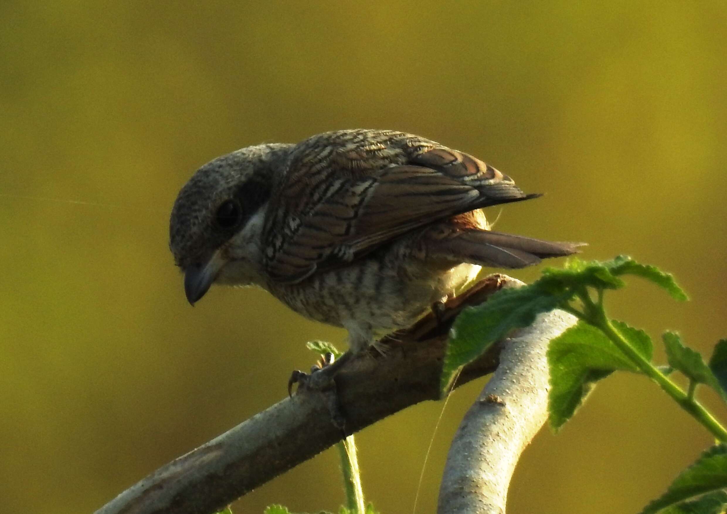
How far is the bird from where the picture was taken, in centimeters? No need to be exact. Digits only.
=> 44
